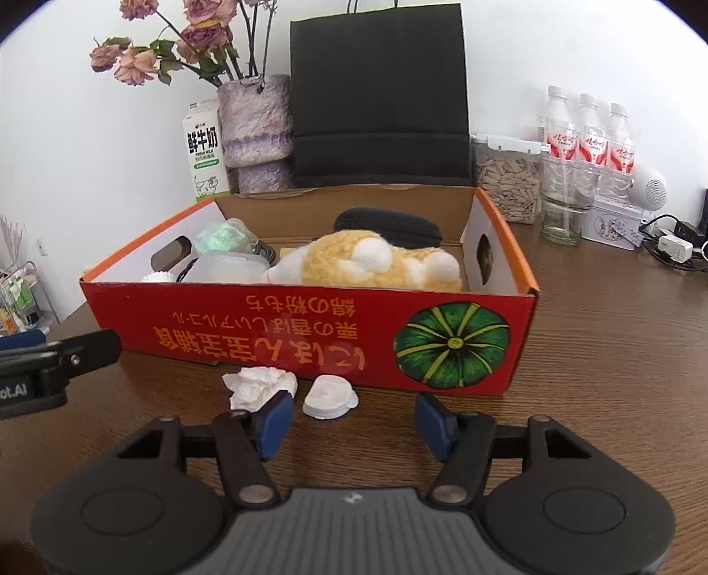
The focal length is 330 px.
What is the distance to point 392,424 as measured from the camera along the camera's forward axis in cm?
16.6

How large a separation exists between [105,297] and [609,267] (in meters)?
0.503

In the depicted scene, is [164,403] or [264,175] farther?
[264,175]

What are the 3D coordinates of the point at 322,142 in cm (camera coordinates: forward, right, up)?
(41.6, -4.6, 25.1)

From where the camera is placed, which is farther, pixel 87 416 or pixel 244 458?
pixel 87 416

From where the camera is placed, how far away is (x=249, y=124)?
0.406m

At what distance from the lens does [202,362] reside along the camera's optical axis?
211mm

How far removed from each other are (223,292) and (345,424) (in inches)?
3.74

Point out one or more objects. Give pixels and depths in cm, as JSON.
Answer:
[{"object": "black case", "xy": [389, 223], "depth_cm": 19.2}, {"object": "white round cap", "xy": [329, 397], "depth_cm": 17.4}, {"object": "seed jar", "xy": [509, 182], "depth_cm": 38.6}, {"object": "red cardboard box", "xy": [309, 336], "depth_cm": 17.1}, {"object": "yellow-and-white plush toy", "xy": [376, 265], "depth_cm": 15.9}, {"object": "crumpled white tissue", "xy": [259, 384], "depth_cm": 16.9}]

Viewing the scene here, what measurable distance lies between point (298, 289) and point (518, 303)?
10.2cm

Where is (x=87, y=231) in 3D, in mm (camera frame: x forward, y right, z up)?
(783, -873, 287)

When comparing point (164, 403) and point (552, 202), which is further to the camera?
point (552, 202)

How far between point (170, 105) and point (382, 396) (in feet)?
2.418

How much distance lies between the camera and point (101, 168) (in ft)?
2.088

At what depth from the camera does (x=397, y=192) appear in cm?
32.6

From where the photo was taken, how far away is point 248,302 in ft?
0.540

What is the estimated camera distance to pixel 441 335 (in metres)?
0.153

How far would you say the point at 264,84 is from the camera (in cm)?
37.8
